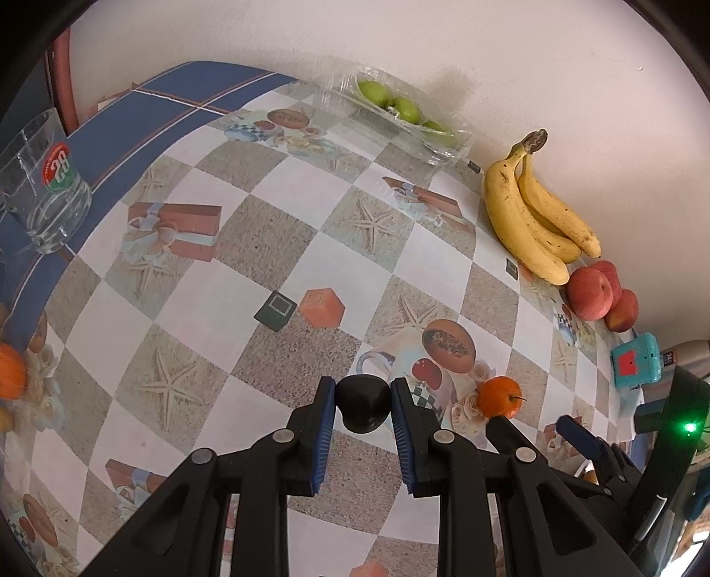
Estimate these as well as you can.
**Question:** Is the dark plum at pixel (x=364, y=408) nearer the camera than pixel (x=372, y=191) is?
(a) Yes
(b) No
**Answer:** (a)

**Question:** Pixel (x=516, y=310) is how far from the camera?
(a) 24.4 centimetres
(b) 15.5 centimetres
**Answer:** (a)

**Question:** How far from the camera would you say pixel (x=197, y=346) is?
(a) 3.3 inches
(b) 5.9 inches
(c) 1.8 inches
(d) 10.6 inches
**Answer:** (b)

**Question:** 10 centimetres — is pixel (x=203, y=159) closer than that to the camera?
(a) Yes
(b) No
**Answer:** (b)

